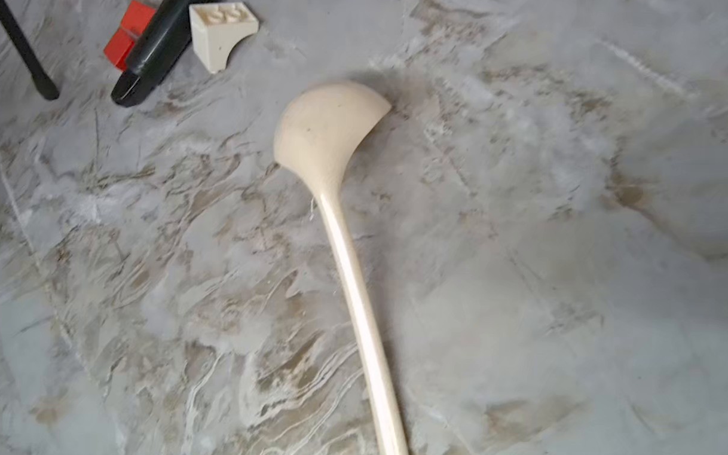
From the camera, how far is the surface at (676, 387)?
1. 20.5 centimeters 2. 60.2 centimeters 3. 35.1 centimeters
1. 20.5 centimeters

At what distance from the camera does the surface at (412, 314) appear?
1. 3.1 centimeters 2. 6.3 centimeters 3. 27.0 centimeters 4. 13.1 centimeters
3. 27.0 centimeters

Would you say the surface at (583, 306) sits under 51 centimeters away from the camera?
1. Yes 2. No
1. Yes

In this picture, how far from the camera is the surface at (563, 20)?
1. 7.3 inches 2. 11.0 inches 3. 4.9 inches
2. 11.0 inches

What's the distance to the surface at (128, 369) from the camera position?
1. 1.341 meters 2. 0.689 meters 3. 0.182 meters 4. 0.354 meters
4. 0.354 meters

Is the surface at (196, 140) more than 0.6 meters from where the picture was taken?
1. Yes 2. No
2. No

